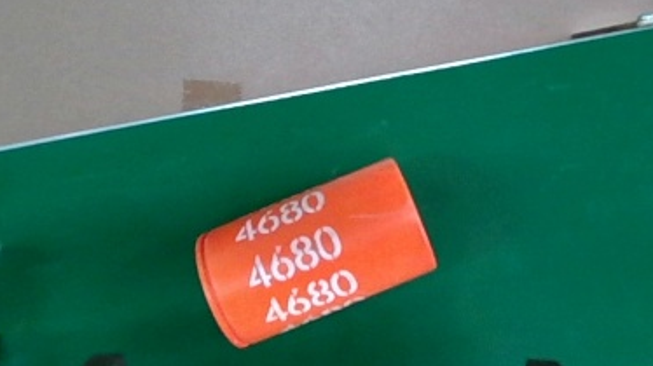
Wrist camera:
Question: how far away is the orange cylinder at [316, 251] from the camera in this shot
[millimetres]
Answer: 218

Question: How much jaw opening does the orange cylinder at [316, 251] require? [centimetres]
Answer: 4.0

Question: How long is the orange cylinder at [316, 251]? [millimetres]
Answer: 74

